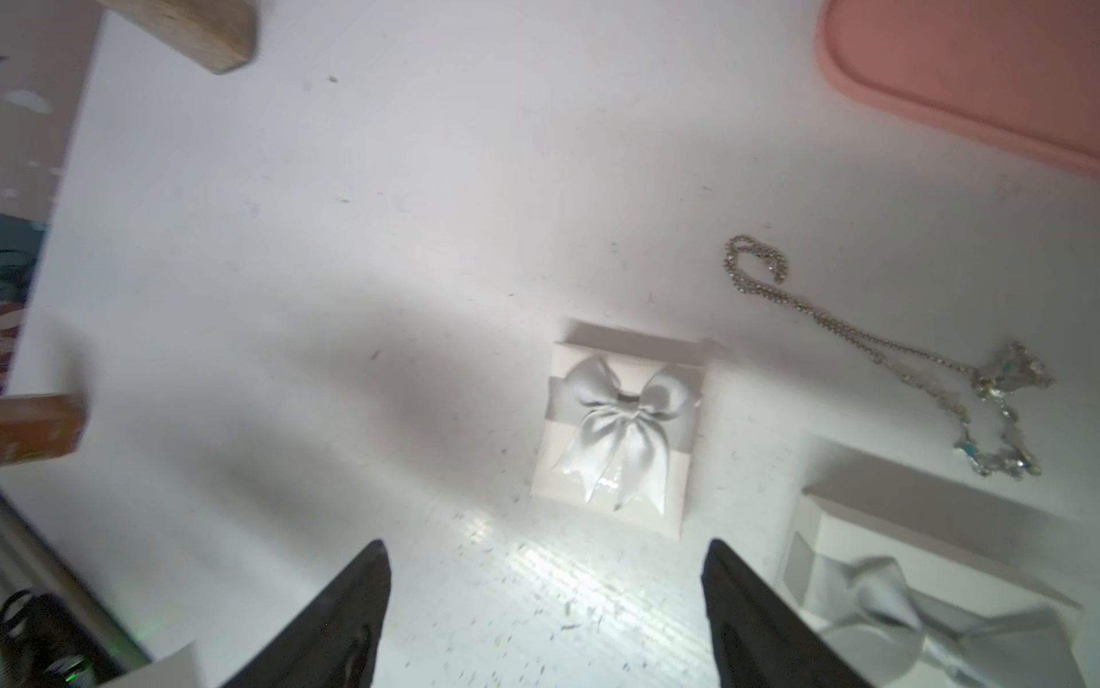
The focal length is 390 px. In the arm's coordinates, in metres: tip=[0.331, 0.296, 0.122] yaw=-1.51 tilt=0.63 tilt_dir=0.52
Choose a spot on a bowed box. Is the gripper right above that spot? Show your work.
Bowed box: pixel (619, 434)
Where the gripper would land: (609, 474)
Error right in the image ≈ 0.005 m
Error up in the image ≈ 0.018 m
Image right, in the arm's axes = (cos(yaw), sin(yaw)) = (cos(-1.51), sin(-1.51)) = (0.061, -0.998)
Image up, in the arm's axes = (-sin(yaw), cos(yaw)) = (0.998, 0.061)
Move = error right · image right + error up · image up = 0.005 · (0.061, -0.998) + 0.018 · (0.998, 0.061) = (0.018, -0.004) m
New position = tip + move = (0.331, 0.296) + (0.018, -0.004) = (0.349, 0.292) m
Distance to move = √(0.018² + (-0.004)²) = 0.018 m
Lined up (within 0.02 m)? 0.018 < 0.02, so yes
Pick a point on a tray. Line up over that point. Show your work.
Tray: pixel (981, 78)
Where the gripper would land: (609, 474)
Error right in the image ≈ 0.155 m
Error up in the image ≈ 0.160 m
Image right, in the arm's axes = (cos(yaw), sin(yaw)) = (cos(-1.51), sin(-1.51)) = (0.061, -0.998)
Image up, in the arm's axes = (-sin(yaw), cos(yaw)) = (0.998, 0.061)
Move = error right · image right + error up · image up = 0.155 · (0.061, -0.998) + 0.160 · (0.998, 0.061) = (0.169, -0.145) m
New position = tip + move = (0.331, 0.296) + (0.169, -0.145) = (0.500, 0.151) m
Distance to move = √(0.169² + (-0.145)²) = 0.223 m
Lined up to begin with (within 0.02 m)? 0.223 ≥ 0.02, so no
